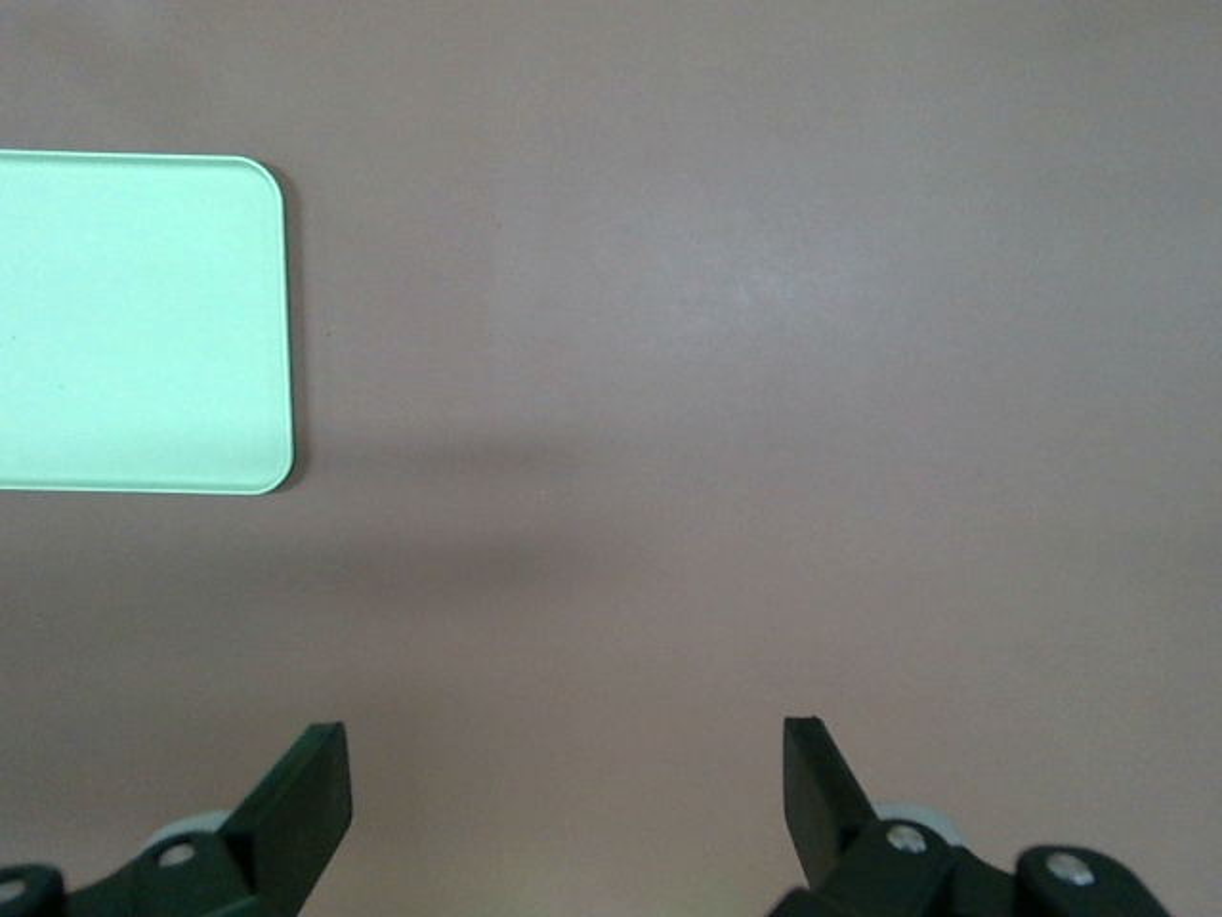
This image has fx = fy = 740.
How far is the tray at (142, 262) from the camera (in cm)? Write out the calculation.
Real span ≈ 26.7 cm
Edges: (146, 155), (146, 490)
Span in pixels = 490 − 155 = 335 px
Distance = focal length × real span / span in pixels = 740 × 26.7 / 335 = 59.0 cm
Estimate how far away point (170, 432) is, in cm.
60.5
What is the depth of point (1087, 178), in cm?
57.1
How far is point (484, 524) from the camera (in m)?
0.617
